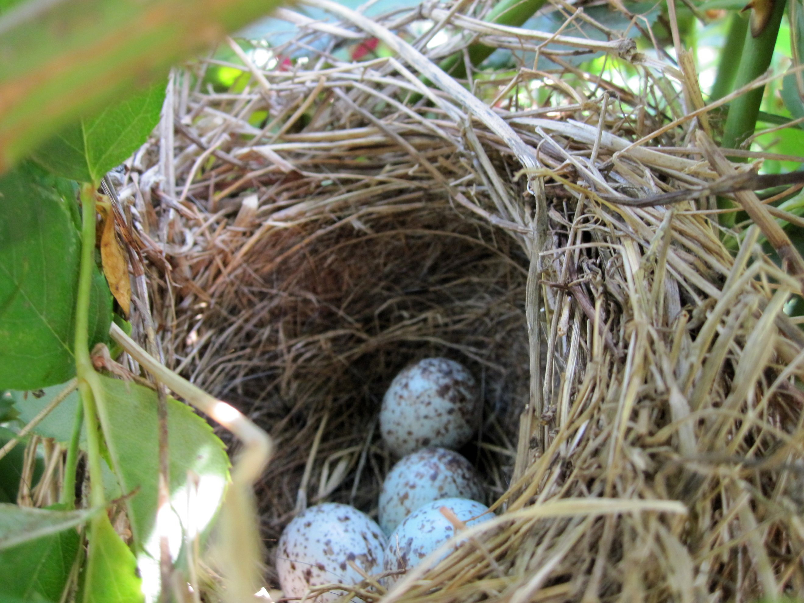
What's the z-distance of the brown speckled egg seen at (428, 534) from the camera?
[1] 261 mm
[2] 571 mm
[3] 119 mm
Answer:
3
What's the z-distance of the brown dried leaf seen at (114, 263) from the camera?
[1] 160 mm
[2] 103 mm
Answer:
2
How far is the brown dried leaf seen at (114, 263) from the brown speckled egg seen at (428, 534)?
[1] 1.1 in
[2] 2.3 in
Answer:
2
